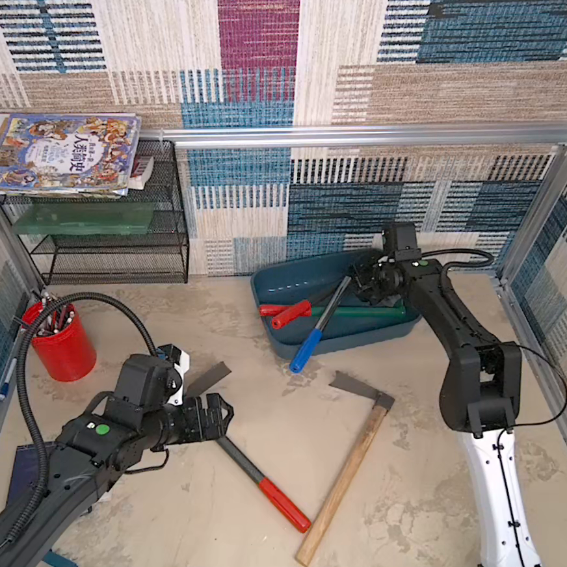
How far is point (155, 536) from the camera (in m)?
0.853
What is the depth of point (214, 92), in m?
0.907
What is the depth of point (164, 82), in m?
0.890
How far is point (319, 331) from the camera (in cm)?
101.5
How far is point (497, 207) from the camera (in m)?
1.137
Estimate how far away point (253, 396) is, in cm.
105.2
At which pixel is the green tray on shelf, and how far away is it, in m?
(69, 218), 1.018 m
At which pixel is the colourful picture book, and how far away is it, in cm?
(85, 156), 81.2 cm
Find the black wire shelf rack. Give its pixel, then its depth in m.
(159, 257), 1.223 m
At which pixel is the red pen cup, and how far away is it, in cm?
(62, 342), 94.7 cm
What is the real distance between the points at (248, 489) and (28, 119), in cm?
75.7
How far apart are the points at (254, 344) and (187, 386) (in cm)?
20.8
